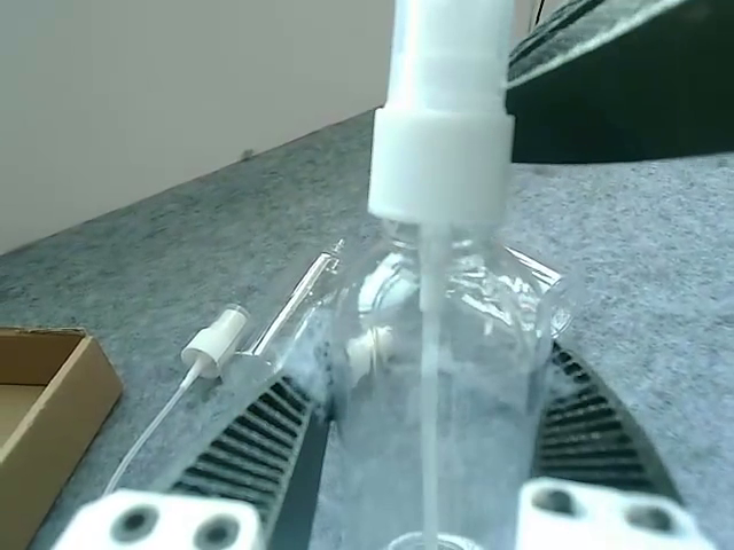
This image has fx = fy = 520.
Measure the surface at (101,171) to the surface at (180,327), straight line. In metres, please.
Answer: Approximately 0.190 metres.
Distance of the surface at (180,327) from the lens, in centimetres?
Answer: It's about 31.3 centimetres away.
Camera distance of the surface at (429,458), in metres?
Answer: Around 0.092 metres.
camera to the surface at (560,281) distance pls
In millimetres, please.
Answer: Roughly 303 millimetres.
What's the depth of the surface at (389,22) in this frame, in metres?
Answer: The camera is 0.514 metres from the surface at (389,22).
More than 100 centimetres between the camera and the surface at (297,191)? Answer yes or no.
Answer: no
